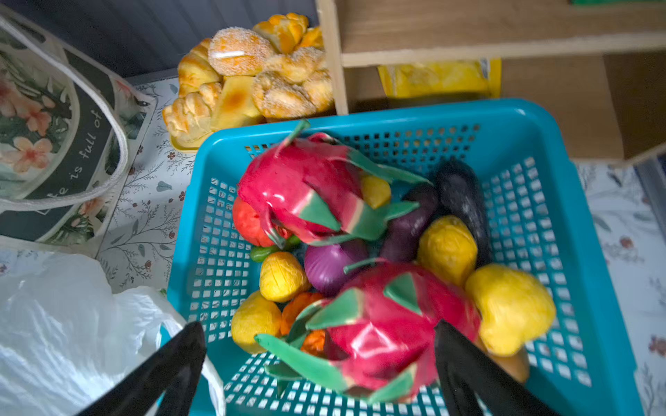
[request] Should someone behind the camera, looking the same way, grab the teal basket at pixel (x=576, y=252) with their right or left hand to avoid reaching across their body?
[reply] right
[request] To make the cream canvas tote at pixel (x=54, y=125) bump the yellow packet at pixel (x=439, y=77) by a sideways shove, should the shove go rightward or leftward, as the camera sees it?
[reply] rightward
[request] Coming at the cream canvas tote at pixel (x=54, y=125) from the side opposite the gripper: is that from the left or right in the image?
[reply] left
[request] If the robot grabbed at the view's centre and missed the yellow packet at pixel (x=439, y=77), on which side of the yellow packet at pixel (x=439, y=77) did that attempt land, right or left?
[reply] left
